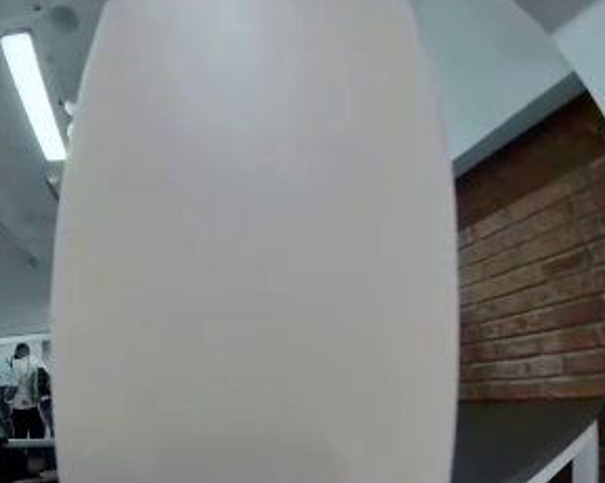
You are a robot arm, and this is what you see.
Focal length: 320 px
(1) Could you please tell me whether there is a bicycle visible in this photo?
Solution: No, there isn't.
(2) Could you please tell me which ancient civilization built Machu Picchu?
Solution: Machu Picchu was built by the Inca civilization in the 15th century.
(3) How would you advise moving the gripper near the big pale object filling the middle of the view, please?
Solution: Slowly and gently, to avoid bumping it.
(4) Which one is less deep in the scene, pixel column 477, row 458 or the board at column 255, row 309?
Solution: The board at column 255, row 309
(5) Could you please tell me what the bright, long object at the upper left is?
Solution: A ceiling light.
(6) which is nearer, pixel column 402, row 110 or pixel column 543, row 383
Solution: Pixel column 402, row 110
